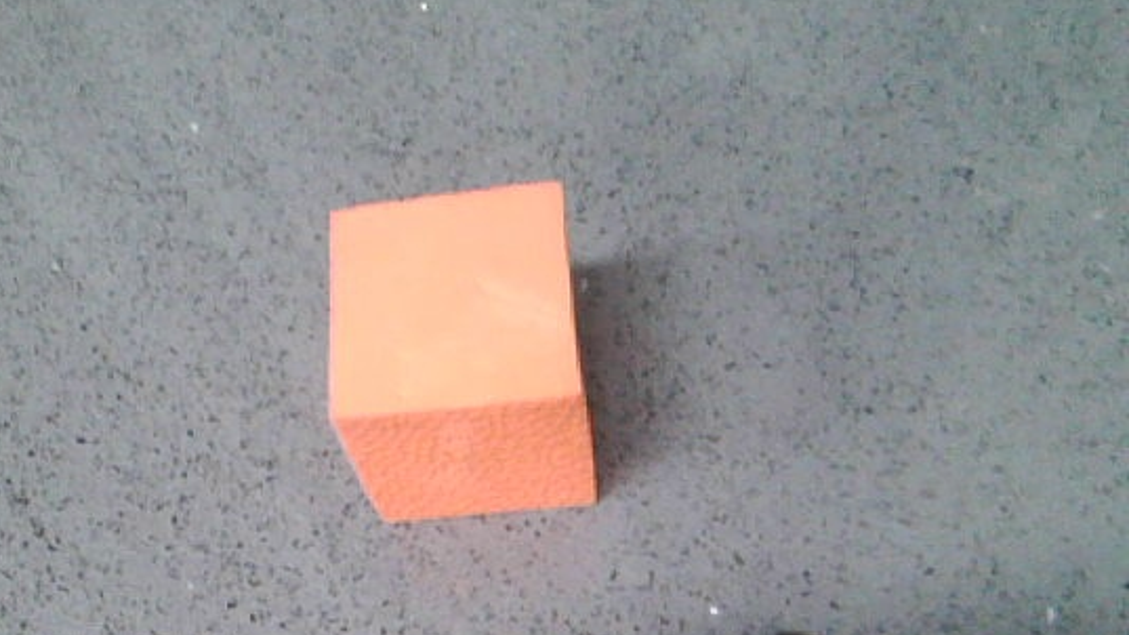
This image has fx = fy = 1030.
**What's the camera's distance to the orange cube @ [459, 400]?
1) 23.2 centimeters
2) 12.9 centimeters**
1)

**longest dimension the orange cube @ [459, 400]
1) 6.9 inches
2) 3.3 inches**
2)

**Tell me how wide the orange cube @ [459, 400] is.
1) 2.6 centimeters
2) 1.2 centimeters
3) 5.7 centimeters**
3)

